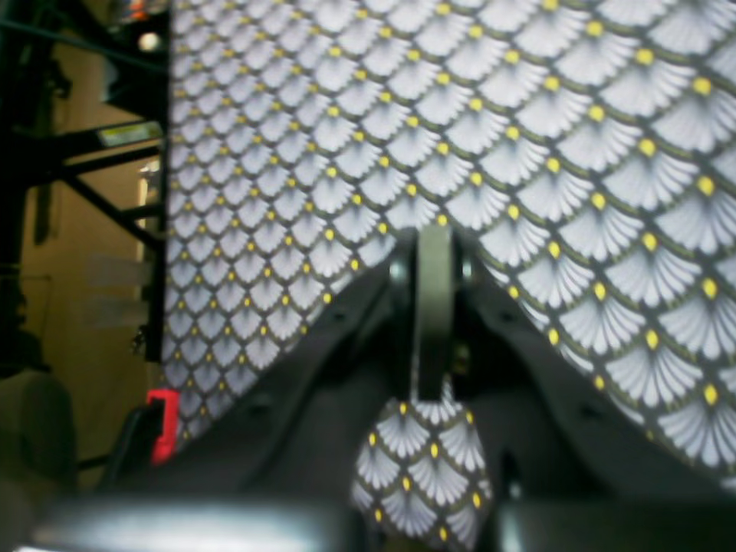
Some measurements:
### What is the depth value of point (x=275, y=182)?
I'd estimate 30.3 cm.

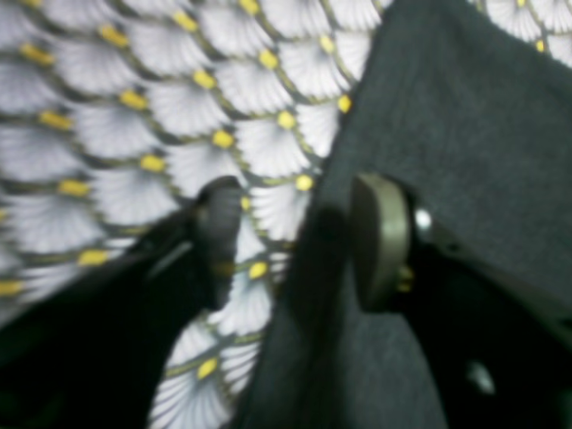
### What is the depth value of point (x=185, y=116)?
I'd estimate 13.1 cm.

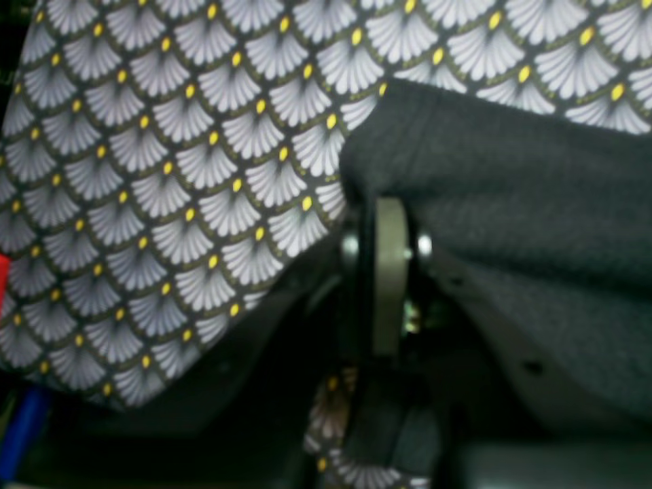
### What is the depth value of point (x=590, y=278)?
I'd estimate 13.7 cm.

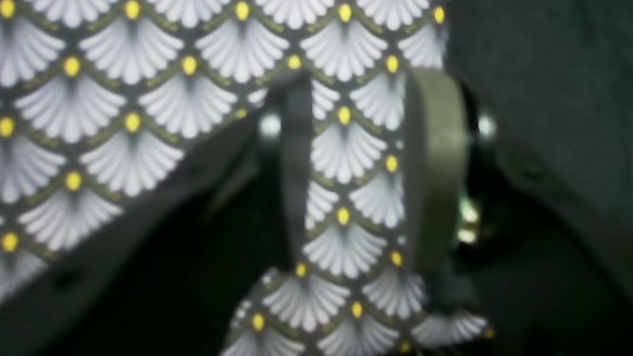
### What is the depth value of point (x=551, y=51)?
I'd estimate 18.5 cm.

